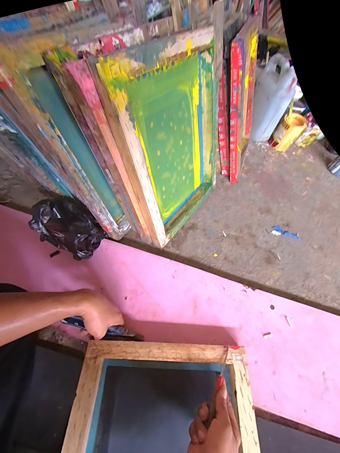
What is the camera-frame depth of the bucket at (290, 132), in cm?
92.2
